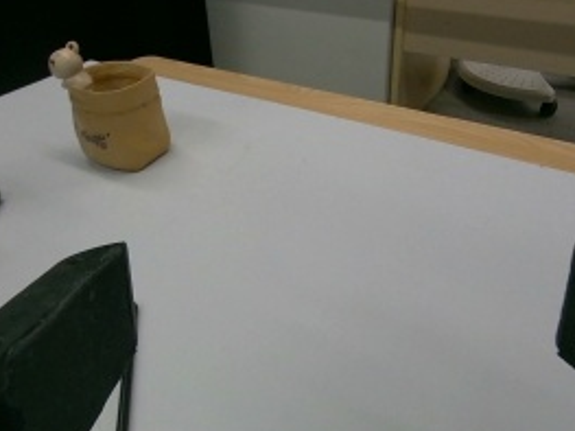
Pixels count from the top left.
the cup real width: 7.6 cm.
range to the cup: 39.7 cm.
